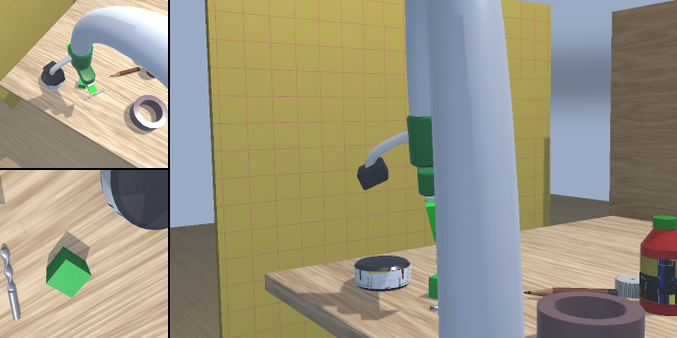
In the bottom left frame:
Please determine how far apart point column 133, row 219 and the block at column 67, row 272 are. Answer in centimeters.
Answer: Approx. 6.9 cm
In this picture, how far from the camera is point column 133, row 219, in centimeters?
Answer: Approx. 14.2 cm
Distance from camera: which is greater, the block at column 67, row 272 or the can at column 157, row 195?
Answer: The block
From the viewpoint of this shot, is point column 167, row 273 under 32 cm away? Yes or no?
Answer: Yes
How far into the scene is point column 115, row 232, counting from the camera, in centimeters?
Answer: Approx. 18.2 cm
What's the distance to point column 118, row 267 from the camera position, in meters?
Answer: Approx. 0.200 m
